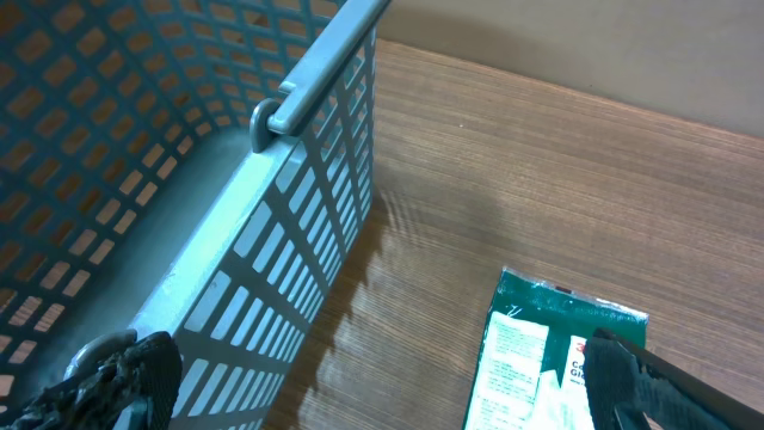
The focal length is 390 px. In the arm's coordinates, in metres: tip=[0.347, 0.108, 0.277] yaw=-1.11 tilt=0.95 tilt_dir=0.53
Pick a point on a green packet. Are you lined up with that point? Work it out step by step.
Green packet: pixel (544, 318)
Spot straight below the gripper: (412, 404)
Offset right in the picture ≈ 0.125 m
Offset up in the picture ≈ 0.073 m
Picture right, in the arm's axes = (cos(yaw), sin(yaw)) = (cos(-1.11), sin(-1.11)) = (0.445, -0.896)
Picture up, in the arm's axes = (-sin(yaw), cos(yaw)) = (0.896, 0.445)
Move = offset right × picture right + offset up × picture up = 0.125 × (0.445, -0.896) + 0.073 × (0.896, 0.445) = (0.121, -0.080) m
Goal = tip + move = (0.347, 0.108) + (0.121, -0.080) = (0.468, 0.028) m
Length of the move = √(0.121² + (-0.080)²) = 0.145 m
Lined up (within 0.02 m)? 0.145 ≥ 0.02, so no
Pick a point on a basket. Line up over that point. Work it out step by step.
Basket: pixel (186, 124)
Spot straight below the gripper: (412, 404)
Offset right in the picture ≈ -0.250 m
Offset up in the picture ≈ 0.287 m
Picture right, in the arm's axes = (cos(yaw), sin(yaw)) = (cos(-1.11), sin(-1.11)) = (0.445, -0.896)
Picture up, in the arm's axes = (-sin(yaw), cos(yaw)) = (0.896, 0.445)
Move = offset right × picture right + offset up × picture up = -0.250 × (0.445, -0.896) + 0.287 × (0.896, 0.445) = (0.146, 0.352) m
Goal = tip + move = (0.347, 0.108) + (0.146, 0.352) = (0.493, 0.460) m
Length of the move = √(0.146² + 0.352²) = 0.381 m
Lined up before the move (within 0.02 m)? 0.381 ≥ 0.02, so no
